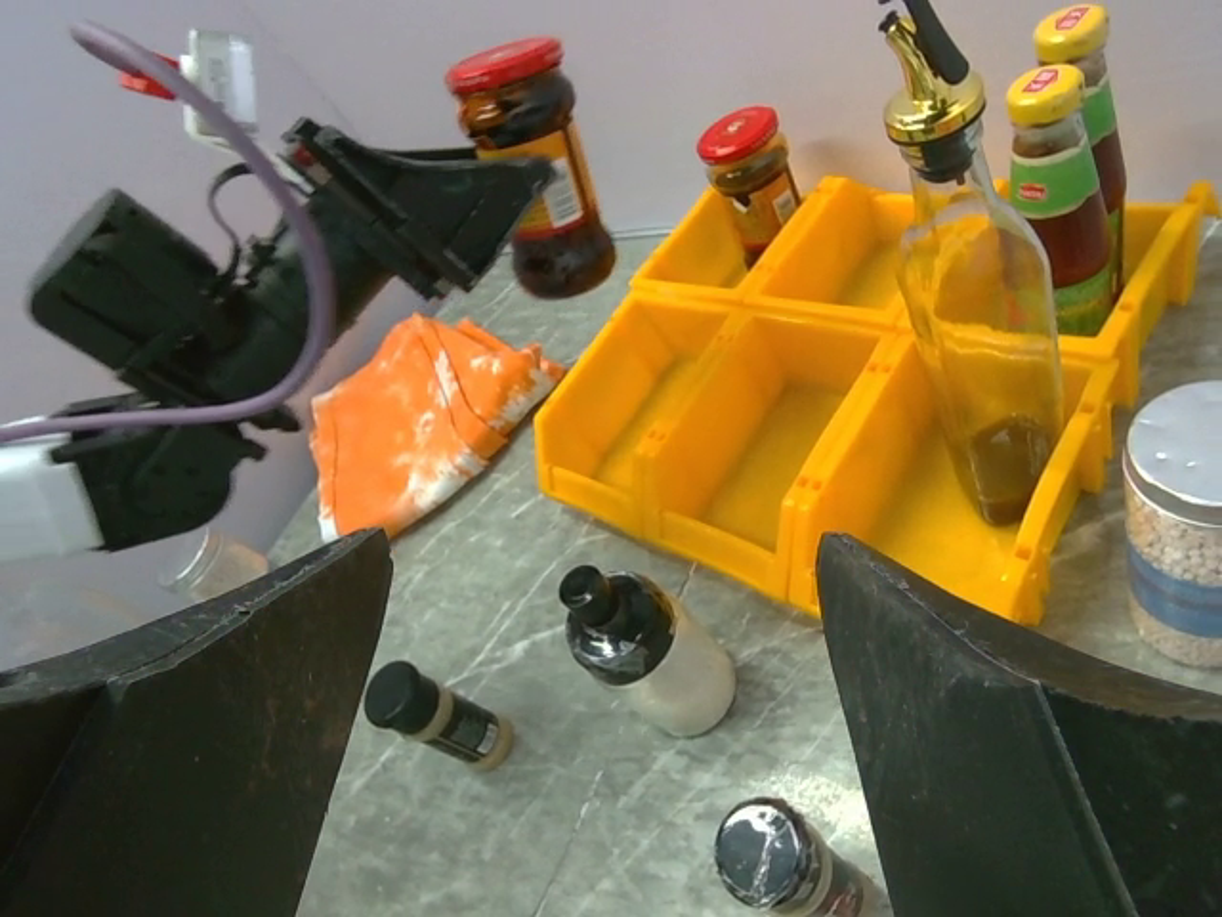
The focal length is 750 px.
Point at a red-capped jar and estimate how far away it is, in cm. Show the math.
Position in the image: (516, 94)
Edges: (498, 47), (579, 291)
Size in pixels = sqrt((579 - 498)^2 + (291 - 47)^2) = 257 px
Physical size: about 13.7 cm
Depth = focal length * physical size / size in pixels = 750 * 13.7 / 257 = 40.0 cm
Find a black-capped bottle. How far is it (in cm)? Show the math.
Position in the image: (634, 635)
Edges: (610, 688), (678, 603)
Size in pixels = sqrt((678 - 610)^2 + (688 - 603)^2) = 109 px
Physical size: about 5.8 cm
Depth = focal length * physical size / size in pixels = 750 * 5.8 / 109 = 39.9 cm
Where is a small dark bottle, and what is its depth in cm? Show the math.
Position in the image: (405, 702)
Edges: (427, 743), (451, 693)
Size in pixels = sqrt((451 - 427)^2 + (743 - 693)^2) = 55 px
Physical size: about 3.3 cm
Depth = focal length * physical size / size in pixels = 750 * 3.3 / 55 = 45.0 cm
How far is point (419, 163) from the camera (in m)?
0.37
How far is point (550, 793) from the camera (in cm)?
48.3
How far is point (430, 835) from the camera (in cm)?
50.7
